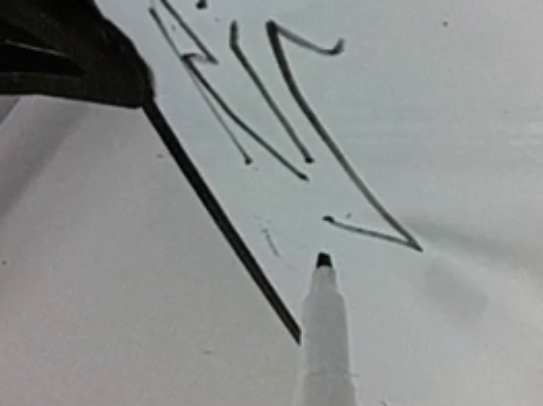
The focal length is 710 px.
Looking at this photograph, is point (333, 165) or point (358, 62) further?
point (333, 165)

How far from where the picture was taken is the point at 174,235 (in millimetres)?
405

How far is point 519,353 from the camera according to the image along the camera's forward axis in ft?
0.533

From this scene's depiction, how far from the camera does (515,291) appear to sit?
0.470 ft

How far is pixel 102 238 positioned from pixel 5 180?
15.8 centimetres

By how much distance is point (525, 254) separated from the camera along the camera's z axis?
0.432ft

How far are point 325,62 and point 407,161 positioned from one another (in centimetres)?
2.5

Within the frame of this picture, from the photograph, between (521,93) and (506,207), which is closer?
(521,93)

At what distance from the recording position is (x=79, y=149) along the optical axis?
508mm

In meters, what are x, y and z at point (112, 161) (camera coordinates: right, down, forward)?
(-0.108, -0.027, 0.475)

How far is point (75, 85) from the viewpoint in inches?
6.87

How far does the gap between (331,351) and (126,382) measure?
279mm

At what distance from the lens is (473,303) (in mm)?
157

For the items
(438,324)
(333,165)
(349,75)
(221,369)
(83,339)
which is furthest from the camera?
(83,339)

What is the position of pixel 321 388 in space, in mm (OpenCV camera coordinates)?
(8, 30, 113)

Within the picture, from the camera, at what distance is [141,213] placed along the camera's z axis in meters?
0.433

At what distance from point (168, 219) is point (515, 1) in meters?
0.340

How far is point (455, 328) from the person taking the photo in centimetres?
17.1

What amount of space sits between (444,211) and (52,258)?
0.376 meters

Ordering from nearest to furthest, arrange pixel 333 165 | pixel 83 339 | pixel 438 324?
pixel 333 165 → pixel 438 324 → pixel 83 339

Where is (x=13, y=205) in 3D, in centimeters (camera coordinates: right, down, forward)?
(-19.9, 0.4, 52.7)

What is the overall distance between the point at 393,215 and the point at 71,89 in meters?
0.088

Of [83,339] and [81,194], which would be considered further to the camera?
[81,194]
